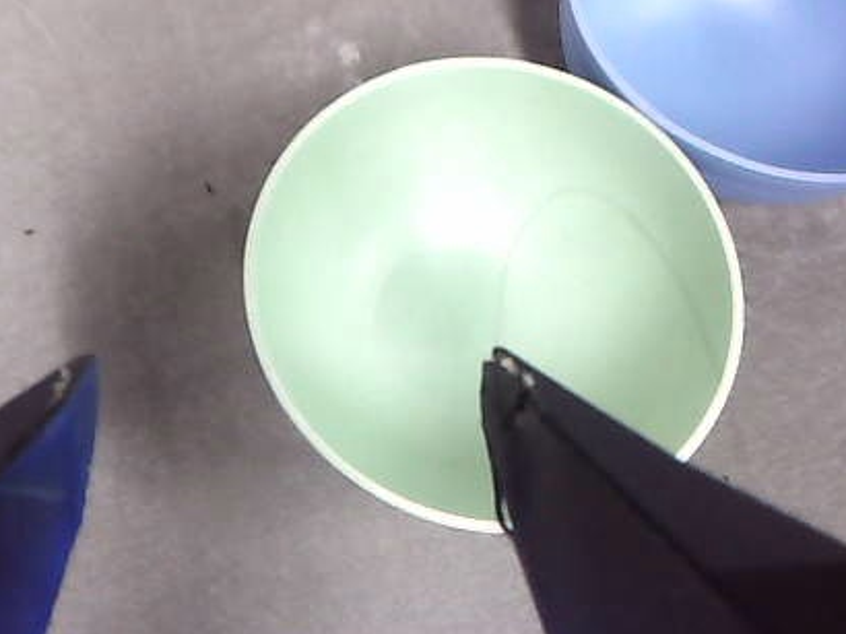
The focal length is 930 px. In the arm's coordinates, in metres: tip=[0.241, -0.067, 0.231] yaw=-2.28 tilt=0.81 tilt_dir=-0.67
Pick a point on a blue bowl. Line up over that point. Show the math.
Blue bowl: pixel (762, 9)
Where the gripper would land: (325, 566)
Gap right in the picture: about 0.186 m
Gap up in the picture: about 0.213 m
Picture right, in the arm's axes = (cos(yaw), sin(yaw)) = (cos(-2.28), sin(-2.28)) = (-0.651, -0.759)
Picture up, in the arm's axes = (-sin(yaw), cos(yaw)) = (0.759, -0.651)
Move = gap right * picture right + gap up * picture up = 0.186 * (-0.651, -0.759) + 0.213 * (0.759, -0.651) = (0.041, -0.280) m
Goal = tip + move = (0.241, -0.067) + (0.041, -0.280) = (0.282, -0.347) m
Length of the move = sqrt(0.041^2 + (-0.280)^2) = 0.283 m
Lined up already (within 0.02 m)? 0.283 >= 0.02, so no
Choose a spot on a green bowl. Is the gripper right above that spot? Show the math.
Green bowl: pixel (494, 283)
Where the gripper would land: (325, 566)
Gap right in the picture: about 0.066 m
Gap up in the picture: about 0.099 m
Picture right, in the arm's axes = (cos(yaw), sin(yaw)) = (cos(-2.28), sin(-2.28)) = (-0.651, -0.759)
Picture up, in the arm's axes = (-sin(yaw), cos(yaw)) = (0.759, -0.651)
Move = gap right * picture right + gap up * picture up = 0.066 * (-0.651, -0.759) + 0.099 * (0.759, -0.651) = (0.032, -0.115) m
Goal = tip + move = (0.241, -0.067) + (0.032, -0.115) = (0.273, -0.182) m
Length of the move = sqrt(0.032^2 + (-0.115)^2) = 0.119 m
Lined up (within 0.02 m)? 0.119 >= 0.02, so no
